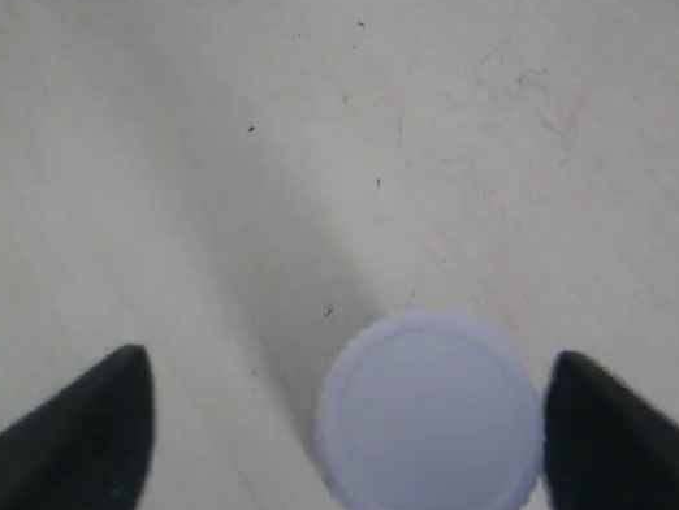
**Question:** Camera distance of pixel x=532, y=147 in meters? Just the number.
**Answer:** 0.20

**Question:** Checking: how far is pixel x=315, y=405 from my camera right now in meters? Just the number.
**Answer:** 0.17

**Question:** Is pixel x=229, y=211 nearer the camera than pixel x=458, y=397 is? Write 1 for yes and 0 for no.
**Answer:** 0

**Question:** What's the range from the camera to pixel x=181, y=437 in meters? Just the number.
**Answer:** 0.16

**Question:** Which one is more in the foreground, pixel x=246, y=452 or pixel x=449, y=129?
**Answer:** pixel x=246, y=452

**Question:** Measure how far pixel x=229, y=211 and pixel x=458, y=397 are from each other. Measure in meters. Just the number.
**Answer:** 0.11

